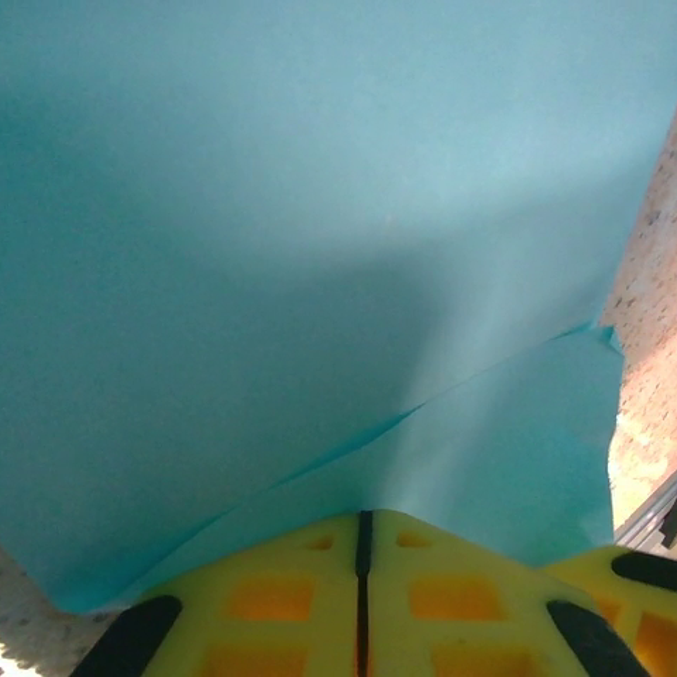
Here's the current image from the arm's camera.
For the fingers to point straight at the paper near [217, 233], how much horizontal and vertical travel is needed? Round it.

left 1 inch; up 2 inches

